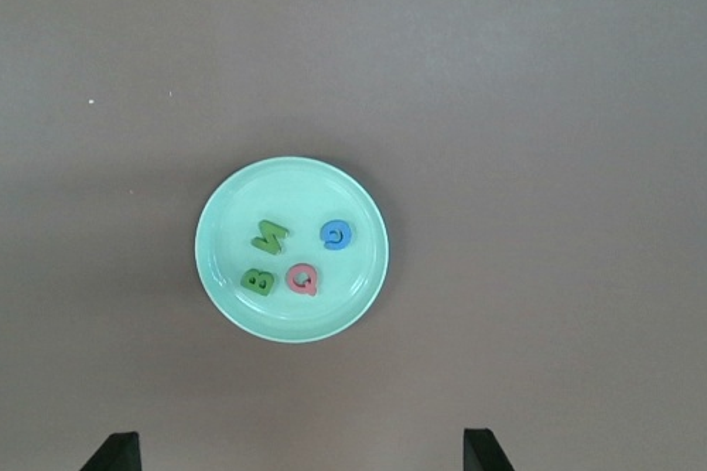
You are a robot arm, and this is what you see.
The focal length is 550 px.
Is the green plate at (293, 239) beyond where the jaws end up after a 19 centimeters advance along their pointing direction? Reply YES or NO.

YES

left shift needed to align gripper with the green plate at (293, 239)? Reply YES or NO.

YES

